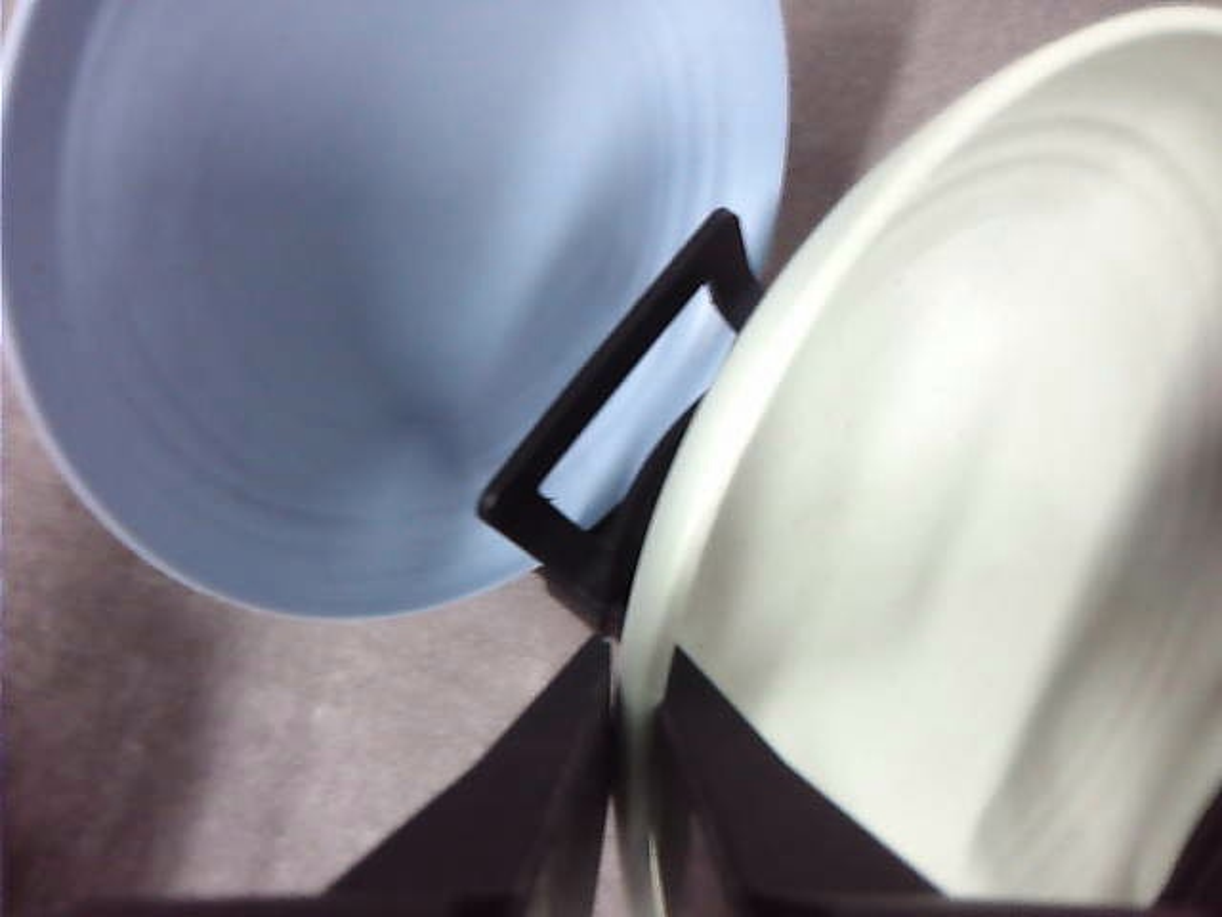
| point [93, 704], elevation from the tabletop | 0 millimetres. |
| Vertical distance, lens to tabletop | 275 millimetres. |
